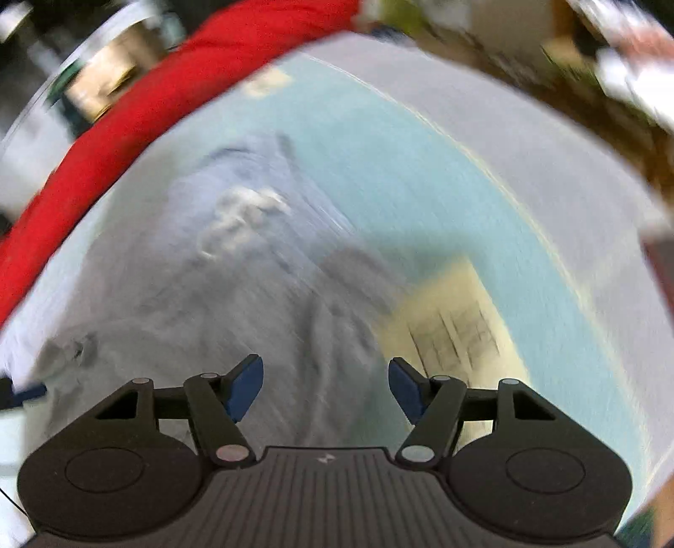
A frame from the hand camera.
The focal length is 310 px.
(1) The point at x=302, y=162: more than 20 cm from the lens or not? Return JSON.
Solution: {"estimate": true}
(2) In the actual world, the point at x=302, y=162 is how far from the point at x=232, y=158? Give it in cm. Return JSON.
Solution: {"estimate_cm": 10.5}
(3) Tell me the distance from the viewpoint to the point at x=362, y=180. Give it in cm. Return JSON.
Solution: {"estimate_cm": 27.6}
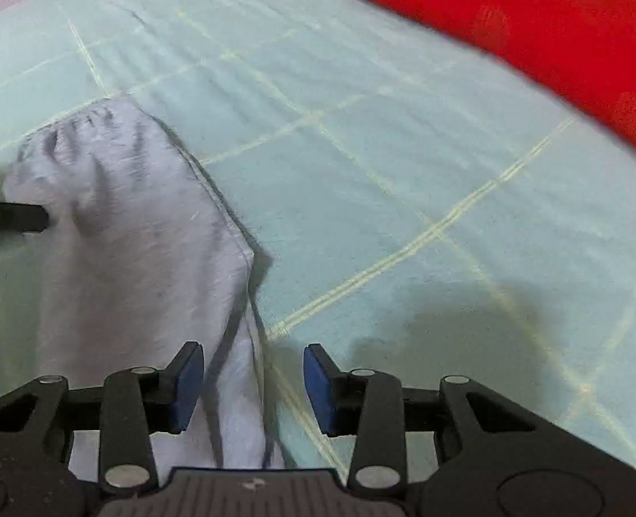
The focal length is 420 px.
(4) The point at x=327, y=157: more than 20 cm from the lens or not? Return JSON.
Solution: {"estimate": true}
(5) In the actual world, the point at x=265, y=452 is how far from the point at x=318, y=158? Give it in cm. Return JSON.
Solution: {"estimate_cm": 24.6}
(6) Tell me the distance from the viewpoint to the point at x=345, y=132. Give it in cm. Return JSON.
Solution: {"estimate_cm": 39.2}
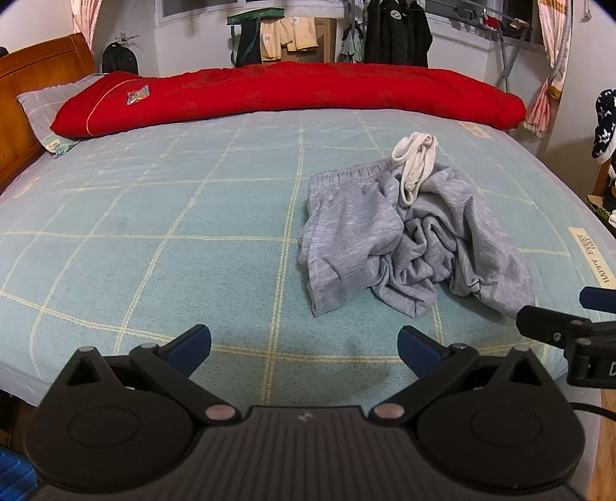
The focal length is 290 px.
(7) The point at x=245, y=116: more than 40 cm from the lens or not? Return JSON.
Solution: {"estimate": true}
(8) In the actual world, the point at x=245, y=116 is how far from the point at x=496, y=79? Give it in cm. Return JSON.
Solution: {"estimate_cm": 250.1}
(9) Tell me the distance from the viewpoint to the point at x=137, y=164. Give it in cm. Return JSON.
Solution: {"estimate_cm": 51.1}
